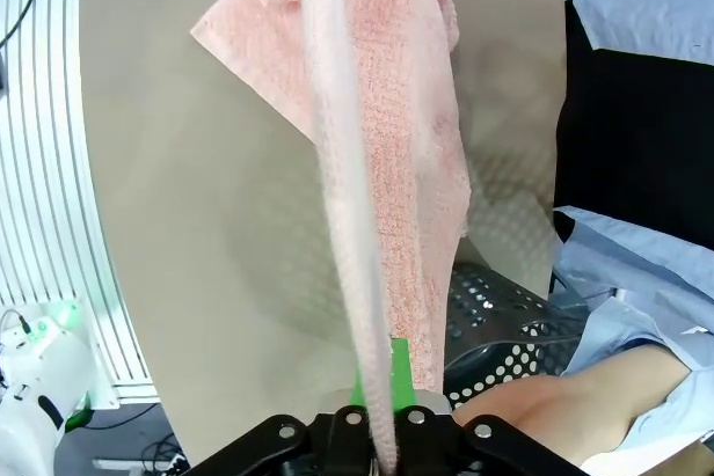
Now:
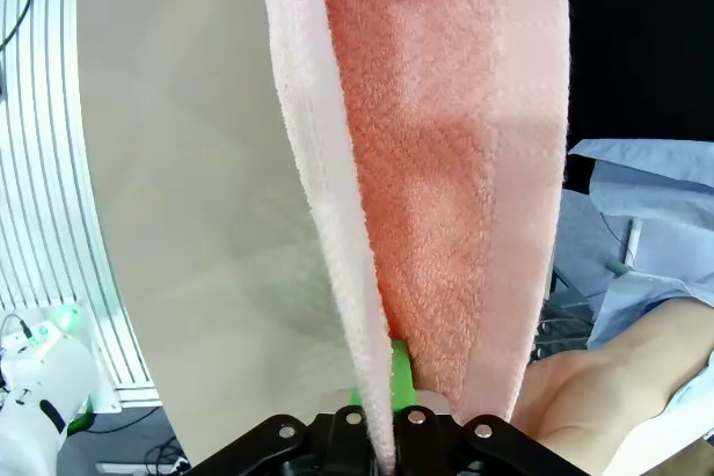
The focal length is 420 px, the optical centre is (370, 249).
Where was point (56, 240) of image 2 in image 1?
[56, 236]
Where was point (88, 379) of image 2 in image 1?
[86, 375]
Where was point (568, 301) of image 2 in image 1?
[566, 303]
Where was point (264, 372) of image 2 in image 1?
[263, 370]
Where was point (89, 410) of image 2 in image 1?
[87, 406]
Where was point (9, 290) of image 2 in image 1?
[8, 285]
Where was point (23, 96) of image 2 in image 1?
[25, 92]
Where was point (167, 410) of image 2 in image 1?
[165, 407]
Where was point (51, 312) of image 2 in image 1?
[50, 307]
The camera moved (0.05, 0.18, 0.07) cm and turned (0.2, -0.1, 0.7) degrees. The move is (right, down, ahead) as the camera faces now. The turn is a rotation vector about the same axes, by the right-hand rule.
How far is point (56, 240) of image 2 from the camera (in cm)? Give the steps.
Same point in image 1: (56, 236)
Lens distortion: too large to triangulate
Depth ≈ 54.7 cm
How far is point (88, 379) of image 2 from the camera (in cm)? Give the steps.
Same point in image 1: (86, 375)
Lens distortion: too large to triangulate
Depth ≈ 59.5 cm
